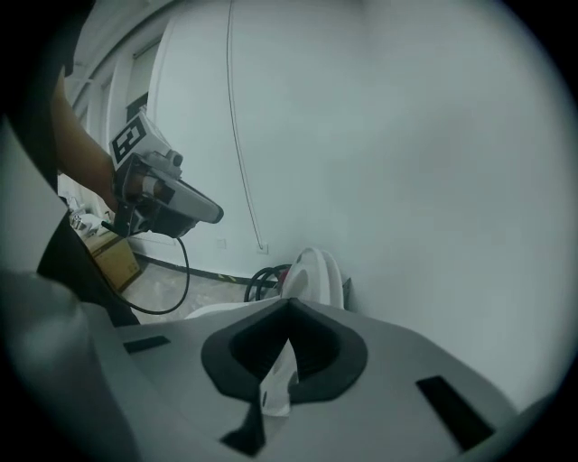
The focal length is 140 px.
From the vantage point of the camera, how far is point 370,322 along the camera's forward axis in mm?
65

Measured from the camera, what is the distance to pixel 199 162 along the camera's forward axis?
2.453 ft

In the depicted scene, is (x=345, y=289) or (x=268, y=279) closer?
(x=345, y=289)

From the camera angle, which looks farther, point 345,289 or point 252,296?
point 252,296

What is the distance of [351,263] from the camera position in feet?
2.62

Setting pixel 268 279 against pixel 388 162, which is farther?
pixel 268 279

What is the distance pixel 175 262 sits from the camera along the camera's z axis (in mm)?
1139

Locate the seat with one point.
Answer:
(279,383)

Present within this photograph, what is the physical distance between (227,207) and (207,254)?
0.50 m

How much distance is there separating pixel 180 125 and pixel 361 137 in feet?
3.85

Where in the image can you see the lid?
[316, 275]

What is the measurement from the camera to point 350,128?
631mm

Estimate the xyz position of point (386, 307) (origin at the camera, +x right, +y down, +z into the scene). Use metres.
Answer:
(0.376, 0.294, 0.425)

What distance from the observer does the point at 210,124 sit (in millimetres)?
645

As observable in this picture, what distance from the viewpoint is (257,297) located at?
3.210 feet

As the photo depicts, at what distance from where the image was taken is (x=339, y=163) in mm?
722

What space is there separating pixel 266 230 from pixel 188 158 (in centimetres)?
74.9

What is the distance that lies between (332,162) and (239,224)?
72.1 centimetres

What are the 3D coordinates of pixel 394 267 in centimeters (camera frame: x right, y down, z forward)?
(38.5, 13.2, 42.2)
